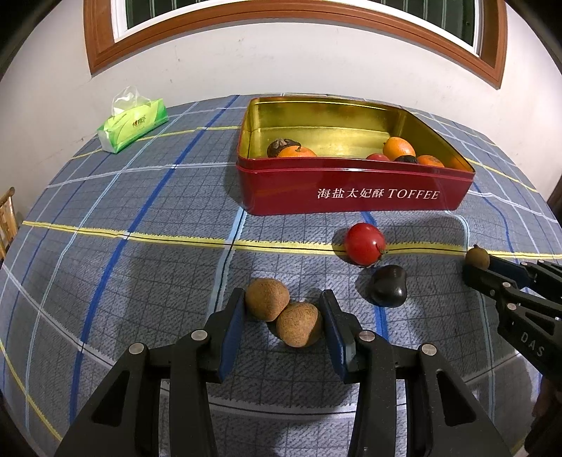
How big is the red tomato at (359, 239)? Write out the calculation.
Actual span: about 2.9 cm
Edges: (348, 228), (379, 259)
Span in pixels = sqrt((379 - 348)^2 + (259 - 228)^2) = 44 px
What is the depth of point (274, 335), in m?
0.115
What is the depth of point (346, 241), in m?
0.140
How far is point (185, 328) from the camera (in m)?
0.116
